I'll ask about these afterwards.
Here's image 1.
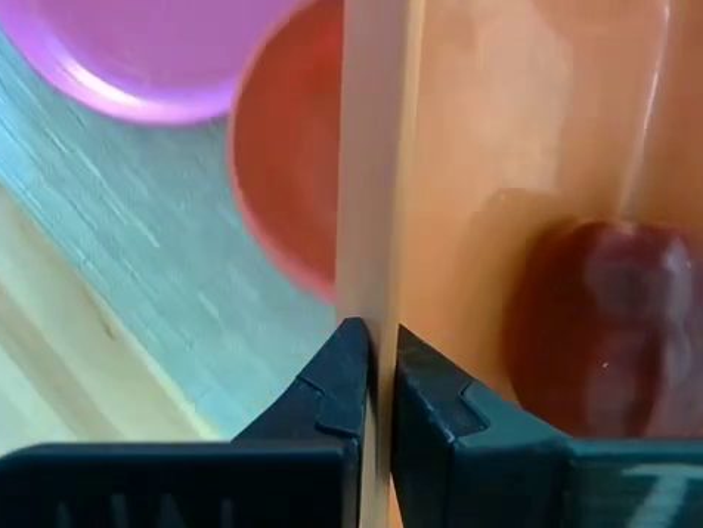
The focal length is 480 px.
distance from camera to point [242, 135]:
213 mm
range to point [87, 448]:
34 mm
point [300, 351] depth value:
291 mm
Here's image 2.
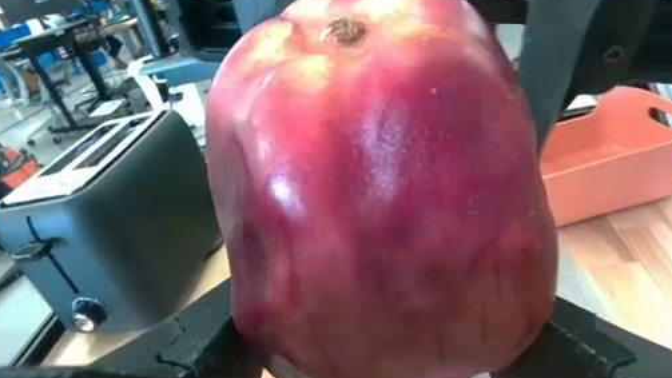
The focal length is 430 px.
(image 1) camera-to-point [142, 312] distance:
289 mm
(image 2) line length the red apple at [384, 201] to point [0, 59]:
4717 mm
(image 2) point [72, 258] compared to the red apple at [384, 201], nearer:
The red apple at [384, 201]
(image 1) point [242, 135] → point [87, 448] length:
195 mm
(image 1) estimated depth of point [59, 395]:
297 mm
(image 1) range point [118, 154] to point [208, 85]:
68 mm
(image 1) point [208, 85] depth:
267 mm
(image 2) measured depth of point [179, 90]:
1054 mm
